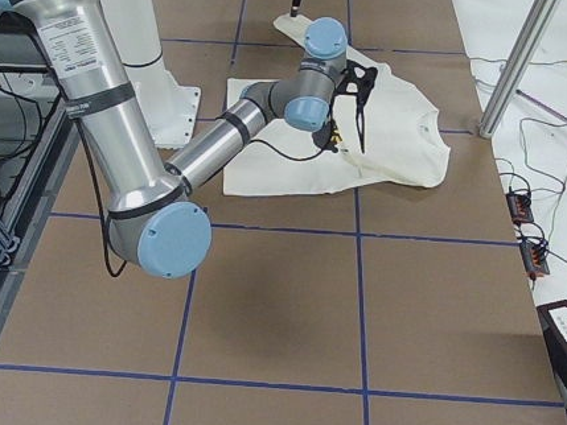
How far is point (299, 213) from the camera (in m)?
1.277
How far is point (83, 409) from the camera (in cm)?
98.4
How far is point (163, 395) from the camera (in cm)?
100.4
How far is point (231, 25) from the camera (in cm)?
177.8
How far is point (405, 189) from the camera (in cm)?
132.5
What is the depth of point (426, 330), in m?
1.086
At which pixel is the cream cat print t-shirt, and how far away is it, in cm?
(405, 141), 143.6 cm
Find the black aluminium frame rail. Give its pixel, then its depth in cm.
(35, 140), 244.5 cm
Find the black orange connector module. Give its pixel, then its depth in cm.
(520, 206), 137.9 cm
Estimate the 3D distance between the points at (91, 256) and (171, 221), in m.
0.594
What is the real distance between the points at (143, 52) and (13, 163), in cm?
144.0
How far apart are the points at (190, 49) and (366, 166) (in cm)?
78.4
